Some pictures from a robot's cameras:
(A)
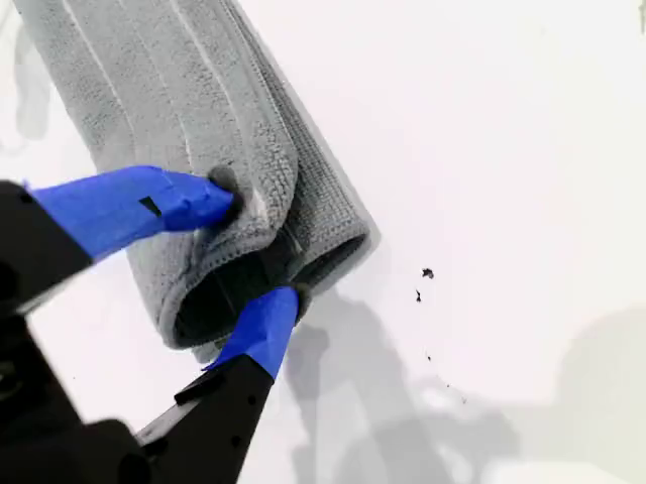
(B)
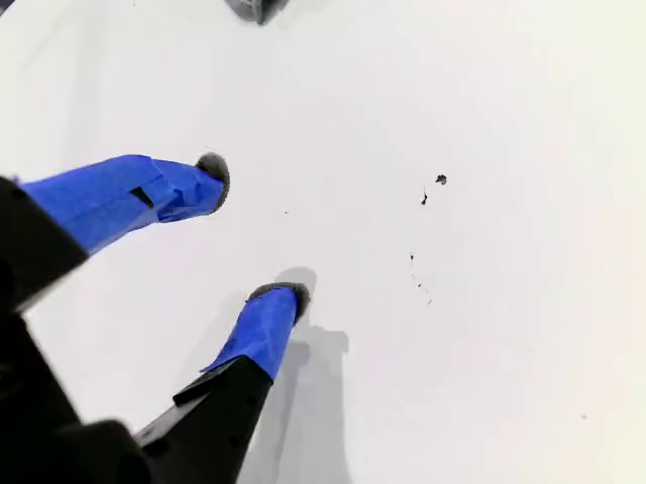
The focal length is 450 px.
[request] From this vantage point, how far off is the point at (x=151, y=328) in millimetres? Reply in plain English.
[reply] Depth: 213 mm.
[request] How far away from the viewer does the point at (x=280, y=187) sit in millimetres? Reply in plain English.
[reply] 194 mm, roughly.
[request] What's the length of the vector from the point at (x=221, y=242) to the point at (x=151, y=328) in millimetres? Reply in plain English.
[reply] ~54 mm
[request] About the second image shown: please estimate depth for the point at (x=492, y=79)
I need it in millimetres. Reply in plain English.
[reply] 157 mm.
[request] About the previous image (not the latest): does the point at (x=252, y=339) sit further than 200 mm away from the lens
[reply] no
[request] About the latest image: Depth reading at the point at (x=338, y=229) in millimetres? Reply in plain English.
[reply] 171 mm.
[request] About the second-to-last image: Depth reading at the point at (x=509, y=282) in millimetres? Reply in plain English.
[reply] Estimated at 146 mm.
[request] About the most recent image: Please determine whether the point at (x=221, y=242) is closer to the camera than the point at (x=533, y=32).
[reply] no
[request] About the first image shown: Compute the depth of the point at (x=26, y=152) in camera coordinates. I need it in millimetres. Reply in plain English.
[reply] About 313 mm from the camera.
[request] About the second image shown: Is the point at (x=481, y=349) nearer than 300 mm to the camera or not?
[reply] yes
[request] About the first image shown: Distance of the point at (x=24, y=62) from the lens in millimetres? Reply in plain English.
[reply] Its depth is about 315 mm.
